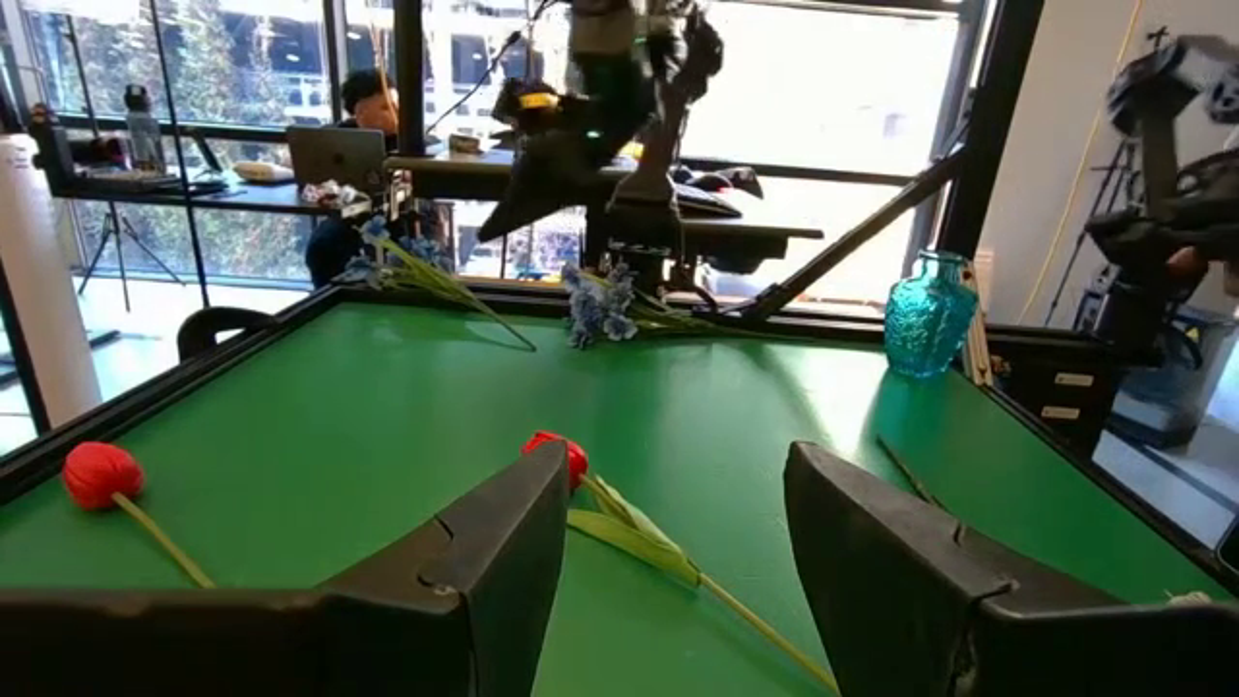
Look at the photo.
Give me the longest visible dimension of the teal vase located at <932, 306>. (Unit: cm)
Approximately 13.3 cm.
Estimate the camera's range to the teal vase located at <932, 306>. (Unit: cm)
Approximately 64.5 cm.
